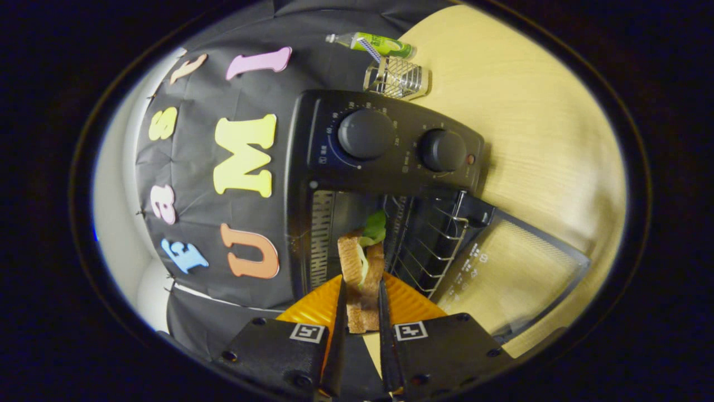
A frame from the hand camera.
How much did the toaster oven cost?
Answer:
I can't tell its price from the photo.
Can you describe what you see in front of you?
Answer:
My gripper is holding a sandwich with some green leaf at the open door of a black toaster oven on a wooden table, with colourful letters on a black cloth behind it and a green-labelled bottle nearby.
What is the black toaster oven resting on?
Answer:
A light wooden tabletop
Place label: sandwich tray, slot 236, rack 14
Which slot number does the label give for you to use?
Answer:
Slot 236
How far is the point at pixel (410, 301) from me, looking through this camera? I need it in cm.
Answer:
8.7
